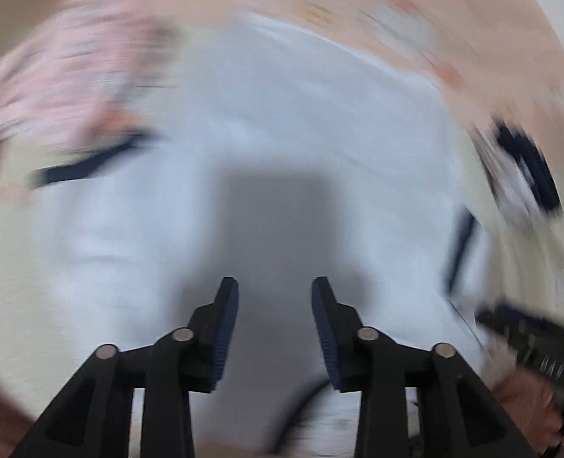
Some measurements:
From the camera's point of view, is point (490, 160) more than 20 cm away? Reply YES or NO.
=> YES.
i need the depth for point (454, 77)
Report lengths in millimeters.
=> Somewhere near 427 mm.
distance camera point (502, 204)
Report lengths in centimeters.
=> That's 32.8 cm.
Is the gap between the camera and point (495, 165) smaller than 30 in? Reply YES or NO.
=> YES.
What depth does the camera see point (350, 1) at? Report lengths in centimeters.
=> Depth: 33.2 cm.
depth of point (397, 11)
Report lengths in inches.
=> Approximately 13.3 in.
